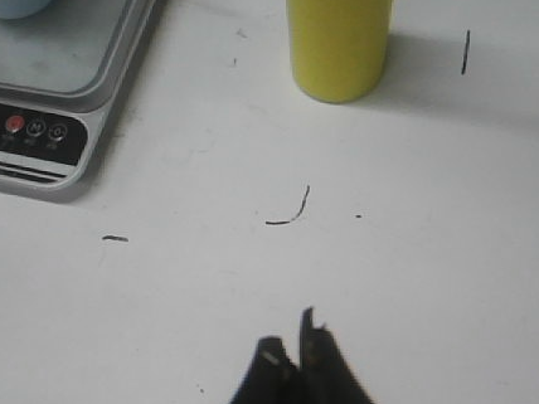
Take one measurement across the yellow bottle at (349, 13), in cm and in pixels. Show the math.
Actual size ≈ 5.7 cm
Endpoints: (289, 13), (389, 13)
Size in pixels = 389 - 289 = 100 px
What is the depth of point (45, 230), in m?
0.38
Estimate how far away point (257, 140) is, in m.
0.40
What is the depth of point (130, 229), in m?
0.38
